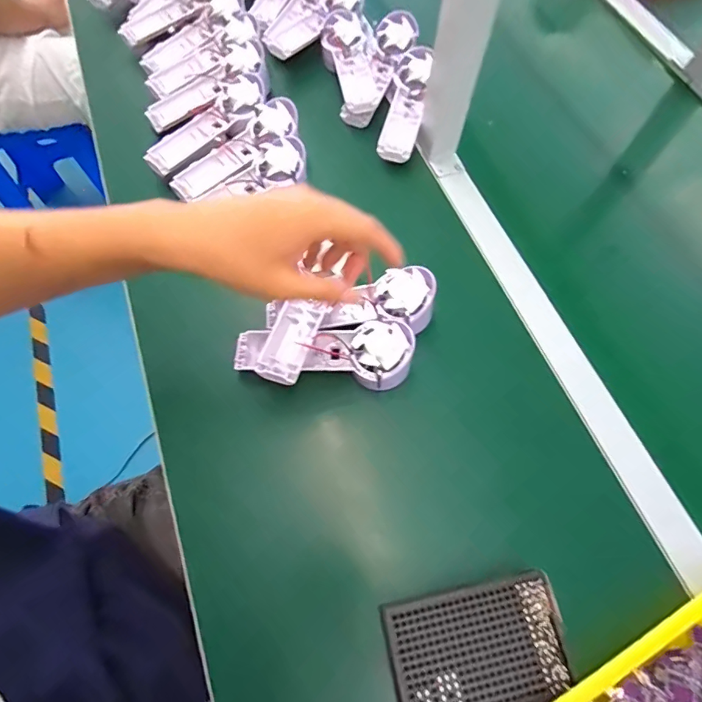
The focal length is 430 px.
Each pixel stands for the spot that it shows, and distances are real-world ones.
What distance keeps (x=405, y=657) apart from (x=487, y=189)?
38.41 inches

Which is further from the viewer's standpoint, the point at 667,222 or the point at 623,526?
the point at 667,222

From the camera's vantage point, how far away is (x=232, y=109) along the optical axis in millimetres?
548

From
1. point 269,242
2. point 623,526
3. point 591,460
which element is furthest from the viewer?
point 591,460

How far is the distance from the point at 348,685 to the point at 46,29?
4.112 ft

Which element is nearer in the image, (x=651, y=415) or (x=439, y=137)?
(x=439, y=137)

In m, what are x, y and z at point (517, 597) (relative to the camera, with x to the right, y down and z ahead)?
(0.138, 0.205, 0.358)

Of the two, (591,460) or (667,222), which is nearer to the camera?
(591,460)

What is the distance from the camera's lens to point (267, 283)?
0.29 meters

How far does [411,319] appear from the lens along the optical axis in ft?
1.40

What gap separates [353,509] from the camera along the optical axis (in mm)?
517

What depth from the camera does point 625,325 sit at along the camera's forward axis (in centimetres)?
89.6

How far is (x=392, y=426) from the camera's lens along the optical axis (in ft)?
1.79

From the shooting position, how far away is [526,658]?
342 mm

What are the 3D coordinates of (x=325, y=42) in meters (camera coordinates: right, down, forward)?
(-0.035, -0.432, 0.604)

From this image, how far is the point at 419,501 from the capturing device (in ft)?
1.67

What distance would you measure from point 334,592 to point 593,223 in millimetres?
878

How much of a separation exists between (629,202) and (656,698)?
844mm

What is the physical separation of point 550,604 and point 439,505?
0.539 feet

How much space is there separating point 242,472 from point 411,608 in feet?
0.81

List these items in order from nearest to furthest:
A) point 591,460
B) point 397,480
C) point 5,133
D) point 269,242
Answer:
1. point 269,242
2. point 591,460
3. point 397,480
4. point 5,133

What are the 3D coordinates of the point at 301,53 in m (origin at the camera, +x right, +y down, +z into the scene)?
(-0.070, -0.418, 0.608)

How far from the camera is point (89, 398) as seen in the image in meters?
1.13
